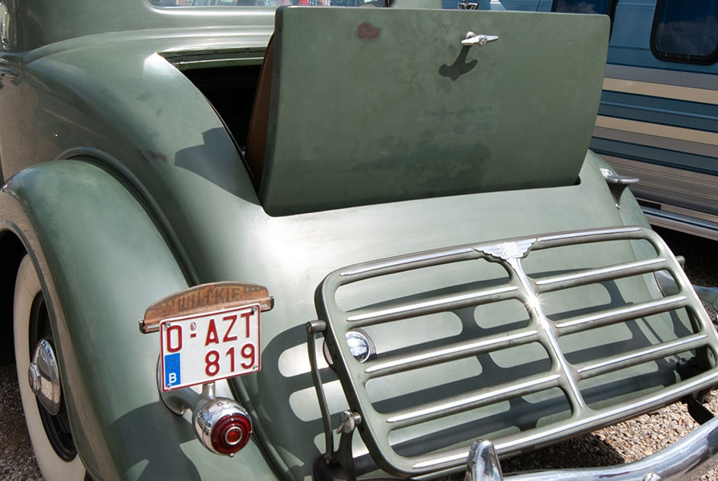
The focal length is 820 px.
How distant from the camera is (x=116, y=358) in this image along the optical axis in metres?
1.97

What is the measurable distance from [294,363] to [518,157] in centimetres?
101

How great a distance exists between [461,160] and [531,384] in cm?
72

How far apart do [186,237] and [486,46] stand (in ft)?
3.23

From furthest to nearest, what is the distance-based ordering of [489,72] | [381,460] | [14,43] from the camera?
[14,43], [489,72], [381,460]

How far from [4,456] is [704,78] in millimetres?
4129

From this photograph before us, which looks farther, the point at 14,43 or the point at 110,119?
the point at 14,43

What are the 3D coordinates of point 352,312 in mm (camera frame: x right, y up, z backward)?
(-17, -177, -2021)

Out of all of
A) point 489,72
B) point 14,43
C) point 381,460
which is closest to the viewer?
point 381,460

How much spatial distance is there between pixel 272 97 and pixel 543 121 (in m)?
0.93

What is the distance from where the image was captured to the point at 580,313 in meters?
2.46

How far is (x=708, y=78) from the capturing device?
476 cm

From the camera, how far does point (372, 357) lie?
6.94ft

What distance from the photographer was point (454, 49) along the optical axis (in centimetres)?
224

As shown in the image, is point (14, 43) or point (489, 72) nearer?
point (489, 72)

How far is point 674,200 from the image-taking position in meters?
5.01

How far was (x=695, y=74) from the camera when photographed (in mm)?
4817

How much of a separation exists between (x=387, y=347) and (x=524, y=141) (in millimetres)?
833

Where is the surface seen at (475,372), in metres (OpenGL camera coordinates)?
(0.31, -0.35, -2.22)

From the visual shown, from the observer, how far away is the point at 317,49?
2031mm

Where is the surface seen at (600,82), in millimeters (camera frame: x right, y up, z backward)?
(773, 507, -2642)

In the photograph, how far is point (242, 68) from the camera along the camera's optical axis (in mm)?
3242

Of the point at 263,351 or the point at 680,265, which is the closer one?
the point at 263,351
